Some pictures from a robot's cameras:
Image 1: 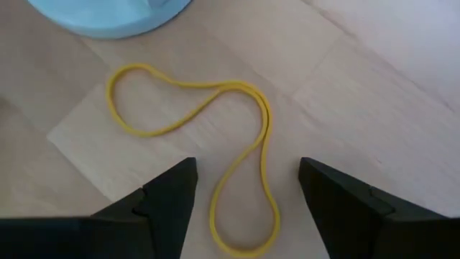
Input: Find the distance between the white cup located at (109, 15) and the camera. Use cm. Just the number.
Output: 10.8
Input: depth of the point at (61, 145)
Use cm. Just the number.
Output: 10.7
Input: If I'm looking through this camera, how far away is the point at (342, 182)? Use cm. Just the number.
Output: 8.0
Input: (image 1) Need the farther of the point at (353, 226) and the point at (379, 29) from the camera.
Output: point at (379, 29)
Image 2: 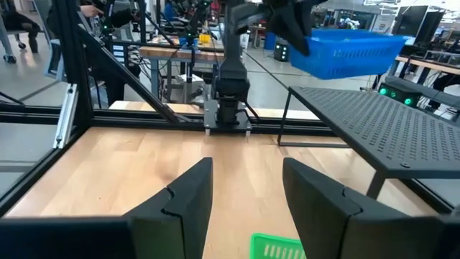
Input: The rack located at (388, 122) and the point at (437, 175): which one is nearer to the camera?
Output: point at (437, 175)
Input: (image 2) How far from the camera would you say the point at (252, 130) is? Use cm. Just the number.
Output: 63.9
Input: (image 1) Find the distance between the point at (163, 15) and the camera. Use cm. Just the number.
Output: 11.4
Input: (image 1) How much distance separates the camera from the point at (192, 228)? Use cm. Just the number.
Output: 10.1
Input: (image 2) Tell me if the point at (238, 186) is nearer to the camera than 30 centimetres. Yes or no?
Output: no
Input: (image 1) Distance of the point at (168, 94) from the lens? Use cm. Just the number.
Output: 11.0
